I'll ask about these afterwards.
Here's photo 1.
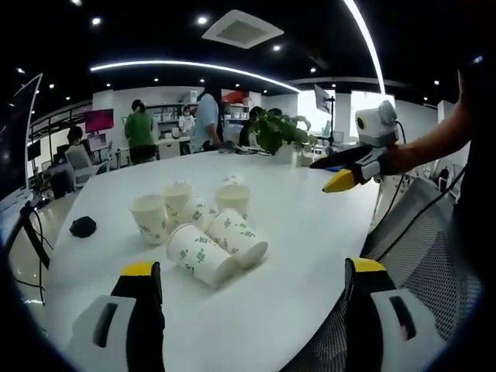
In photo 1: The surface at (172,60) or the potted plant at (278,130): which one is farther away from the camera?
surface at (172,60)
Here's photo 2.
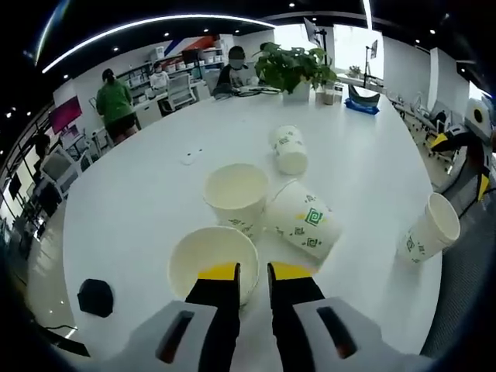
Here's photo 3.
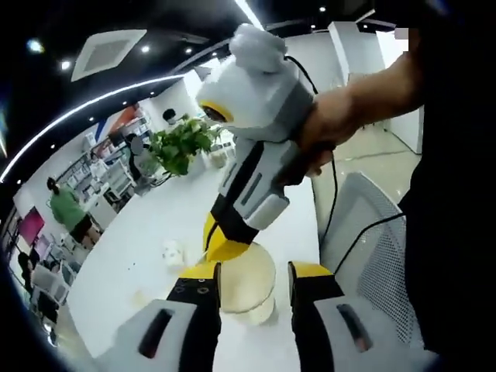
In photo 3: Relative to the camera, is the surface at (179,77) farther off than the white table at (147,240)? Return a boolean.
true
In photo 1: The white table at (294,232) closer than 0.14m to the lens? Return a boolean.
false
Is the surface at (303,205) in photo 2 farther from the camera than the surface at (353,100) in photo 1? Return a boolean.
false
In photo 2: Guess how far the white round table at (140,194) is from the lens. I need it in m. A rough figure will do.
0.3
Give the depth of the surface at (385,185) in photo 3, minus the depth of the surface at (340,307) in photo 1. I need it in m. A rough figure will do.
1.1
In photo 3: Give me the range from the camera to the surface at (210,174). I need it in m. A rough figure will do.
0.8
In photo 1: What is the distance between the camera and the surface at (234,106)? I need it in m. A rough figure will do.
5.7
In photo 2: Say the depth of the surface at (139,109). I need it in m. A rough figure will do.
1.9
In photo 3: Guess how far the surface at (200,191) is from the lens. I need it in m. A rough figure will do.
0.7
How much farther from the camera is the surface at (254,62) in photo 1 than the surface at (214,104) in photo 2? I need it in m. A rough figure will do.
2.8
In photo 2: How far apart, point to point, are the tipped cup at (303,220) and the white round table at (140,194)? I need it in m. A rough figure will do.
0.3
